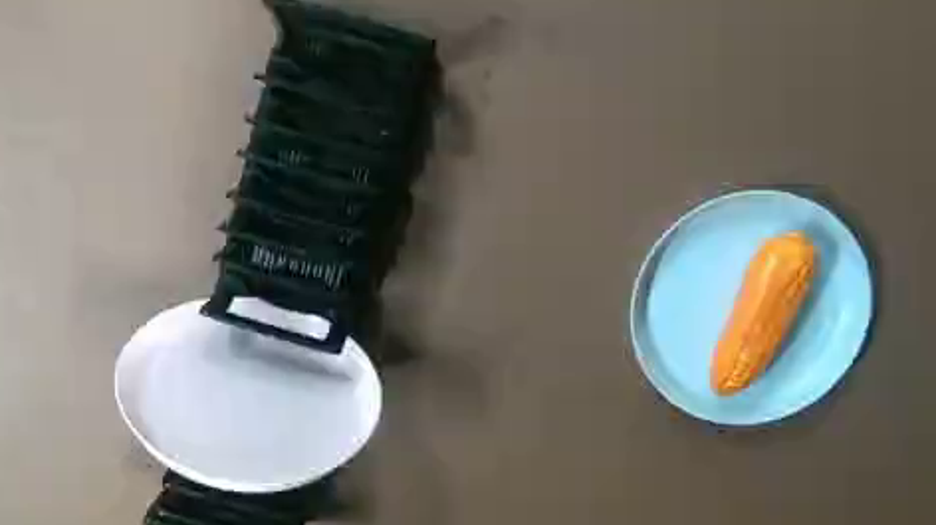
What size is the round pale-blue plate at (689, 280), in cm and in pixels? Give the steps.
True span ≈ 18.4 cm
Edges: (631, 308), (871, 308)
Span in pixels = 871 − 631 = 240 px
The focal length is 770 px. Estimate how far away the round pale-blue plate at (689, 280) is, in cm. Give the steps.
Distance from the camera = focal length × true span ÷ span in pixels = 770 × 18.4 ÷ 240 = 59.0 cm
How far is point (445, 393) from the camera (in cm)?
63.8
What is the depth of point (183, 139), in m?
0.601
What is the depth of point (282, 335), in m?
0.562
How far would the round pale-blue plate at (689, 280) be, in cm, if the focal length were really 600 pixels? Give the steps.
Distance from the camera = focal length × true span ÷ span in pixels = 600 × 18.4 ÷ 240 = 46.0 cm
